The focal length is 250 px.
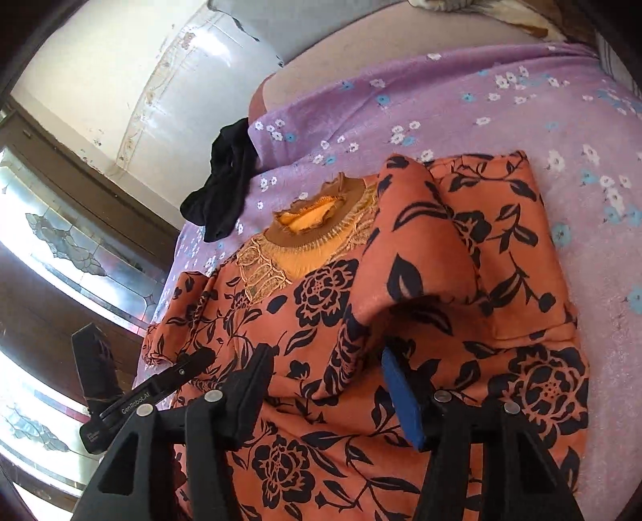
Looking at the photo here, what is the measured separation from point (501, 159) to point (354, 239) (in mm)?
166

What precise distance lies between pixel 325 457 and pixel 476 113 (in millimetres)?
410

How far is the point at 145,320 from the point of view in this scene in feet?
2.988

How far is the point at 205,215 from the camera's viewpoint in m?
0.535

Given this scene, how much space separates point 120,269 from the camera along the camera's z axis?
84.5 cm

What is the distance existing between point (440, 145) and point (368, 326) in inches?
9.72

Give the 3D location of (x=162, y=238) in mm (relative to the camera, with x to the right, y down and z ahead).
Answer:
(-833, -224, 1047)

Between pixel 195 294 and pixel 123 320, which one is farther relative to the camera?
pixel 123 320

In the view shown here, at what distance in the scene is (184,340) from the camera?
33.6cm

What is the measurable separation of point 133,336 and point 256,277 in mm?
938

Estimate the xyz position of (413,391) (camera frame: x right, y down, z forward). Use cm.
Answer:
(3.2, 3.9, 7.9)

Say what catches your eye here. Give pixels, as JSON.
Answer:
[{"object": "orange floral dress", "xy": [425, 249]}]

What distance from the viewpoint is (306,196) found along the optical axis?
1.193 ft

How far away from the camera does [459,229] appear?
16.0cm

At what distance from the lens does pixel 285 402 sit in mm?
196

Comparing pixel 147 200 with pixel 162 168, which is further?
pixel 147 200

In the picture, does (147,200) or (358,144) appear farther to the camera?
(147,200)

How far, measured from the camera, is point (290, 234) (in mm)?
317
